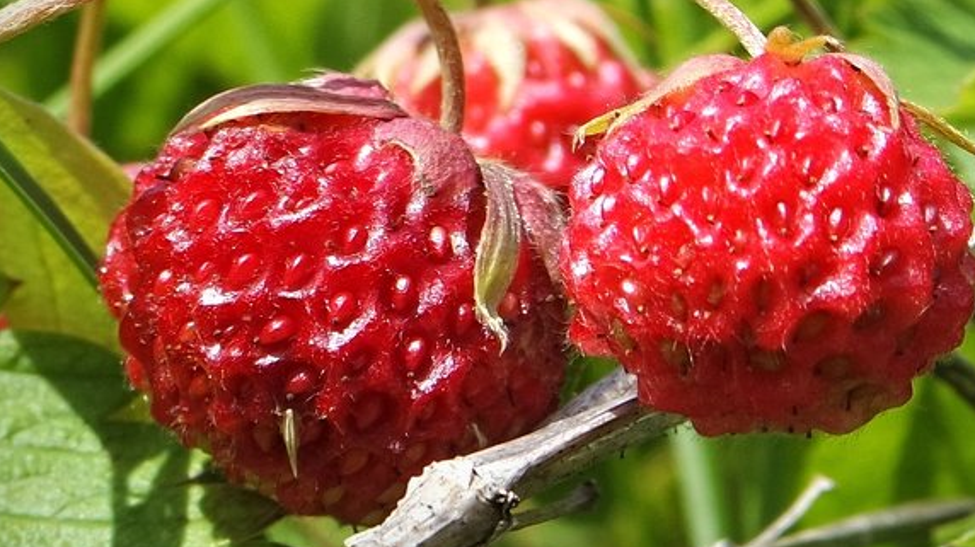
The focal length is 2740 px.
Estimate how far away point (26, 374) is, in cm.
10.0
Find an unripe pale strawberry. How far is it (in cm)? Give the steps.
Position in the image: (520, 79)
Edges: (358, 70), (651, 82)
Span in pixels = sqrt((651 - 358)^2 + (82 - 70)^2) = 293 px
True span ≈ 1.2 cm
Distance from the camera = focal length * true span / span in pixels = 2740 * 1.2 / 293 = 11.2 cm
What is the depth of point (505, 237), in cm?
9.0
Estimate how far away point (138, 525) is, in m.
0.096
